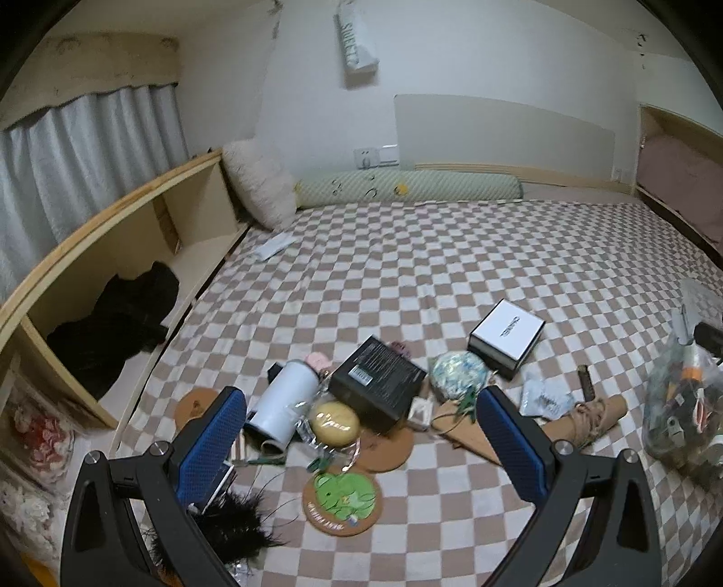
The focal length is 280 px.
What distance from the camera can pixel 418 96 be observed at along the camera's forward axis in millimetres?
801

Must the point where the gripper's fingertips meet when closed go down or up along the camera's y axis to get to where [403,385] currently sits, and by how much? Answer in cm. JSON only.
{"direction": "down", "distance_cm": 6.5}

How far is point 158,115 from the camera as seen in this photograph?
0.667 meters

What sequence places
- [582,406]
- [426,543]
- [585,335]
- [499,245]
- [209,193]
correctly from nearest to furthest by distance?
[426,543], [582,406], [585,335], [499,245], [209,193]

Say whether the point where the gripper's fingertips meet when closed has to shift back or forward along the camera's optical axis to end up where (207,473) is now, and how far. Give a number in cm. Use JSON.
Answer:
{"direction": "back", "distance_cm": 5.9}

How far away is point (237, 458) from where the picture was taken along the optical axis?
30.0 centimetres

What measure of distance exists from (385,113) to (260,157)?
500mm

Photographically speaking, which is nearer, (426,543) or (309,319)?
(426,543)

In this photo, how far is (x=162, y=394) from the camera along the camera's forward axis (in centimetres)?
39.2

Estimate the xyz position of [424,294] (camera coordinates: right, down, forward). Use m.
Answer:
(0.136, -0.031, 0.561)

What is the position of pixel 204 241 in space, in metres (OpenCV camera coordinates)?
(-0.527, -0.235, 0.829)

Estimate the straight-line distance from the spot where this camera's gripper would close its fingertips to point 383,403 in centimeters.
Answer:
21.3

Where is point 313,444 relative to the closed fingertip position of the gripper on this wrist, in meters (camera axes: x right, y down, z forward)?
(-0.059, 0.142, 0.200)

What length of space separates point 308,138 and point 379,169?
0.310 metres

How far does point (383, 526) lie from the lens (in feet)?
0.821

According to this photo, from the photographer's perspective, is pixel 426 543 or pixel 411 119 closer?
pixel 426 543

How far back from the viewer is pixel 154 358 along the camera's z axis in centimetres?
43.3

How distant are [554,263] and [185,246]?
3.814 feet

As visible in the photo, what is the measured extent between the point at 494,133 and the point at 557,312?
840 millimetres

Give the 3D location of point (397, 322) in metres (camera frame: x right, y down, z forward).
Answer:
(0.074, 0.023, 0.513)

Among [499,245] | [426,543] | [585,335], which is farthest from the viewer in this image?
[499,245]

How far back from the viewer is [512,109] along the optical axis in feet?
2.548

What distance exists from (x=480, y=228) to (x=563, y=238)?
0.932 ft

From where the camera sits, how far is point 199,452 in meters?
0.069

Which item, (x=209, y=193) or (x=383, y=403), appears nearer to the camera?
(x=383, y=403)

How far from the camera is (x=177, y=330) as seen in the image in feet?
1.695

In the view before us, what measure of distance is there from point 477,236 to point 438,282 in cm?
26.1
